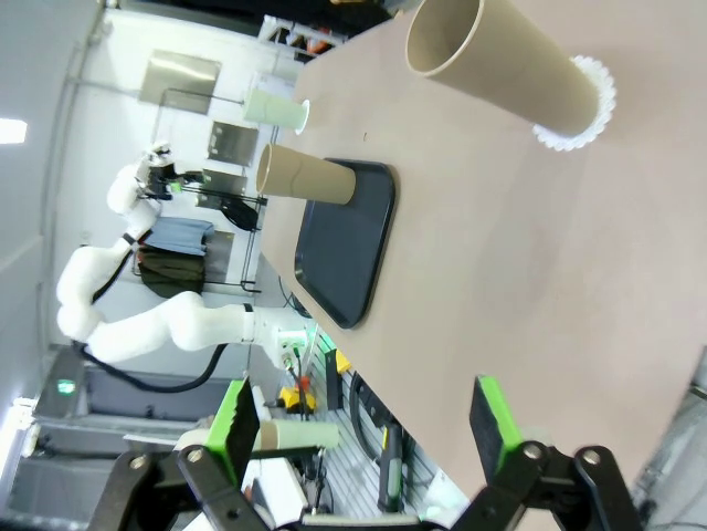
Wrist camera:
How far is the surface at (177,247) away from the surface at (154,113)? Round it.

Around 145 cm.

Distance from camera to the surface at (177,247) minus distance to the surface at (314,377): what is it? Round it.

Around 279 cm.

How much distance separates the camera from the surface at (664,430)? Round it.

Around 21 cm.

